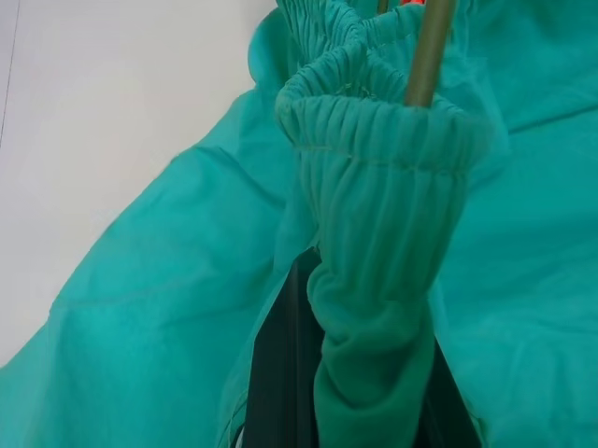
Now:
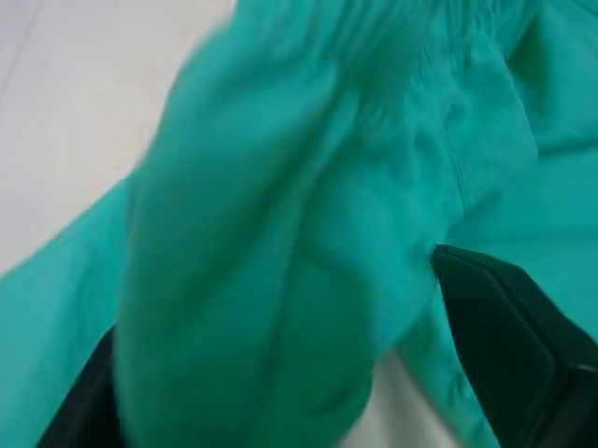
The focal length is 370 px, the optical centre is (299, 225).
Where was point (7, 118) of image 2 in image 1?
[4, 175]
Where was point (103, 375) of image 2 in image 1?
on the gripper
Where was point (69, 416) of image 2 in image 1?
on the gripper
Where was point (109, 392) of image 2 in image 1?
on the gripper
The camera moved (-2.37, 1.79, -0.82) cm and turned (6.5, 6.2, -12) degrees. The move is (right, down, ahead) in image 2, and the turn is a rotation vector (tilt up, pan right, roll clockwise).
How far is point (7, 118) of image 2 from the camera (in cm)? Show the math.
Match in image 1: (4, 175)
Lens distortion: small
Without the rotation = (4, 175) rotated by (-6.5, -6.2, 12) degrees = (-46, 145)
Shift in x = -46 - 7 = -53 px
Pixels from centre = -46 - 299 = -345 px
Depth = (focal length * move right - pixels from centre * move ahead) / shift = (370 * (-2.37) - (-345) * (-0.82)) / (-53) = (-876.9 - 282.9) / (-53) = -1159.8 / (-53) = 21.9 cm
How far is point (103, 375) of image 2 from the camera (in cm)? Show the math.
Match in image 1: it moves with the camera, so can't triangulate
Estimated depth ~ 6.5 cm
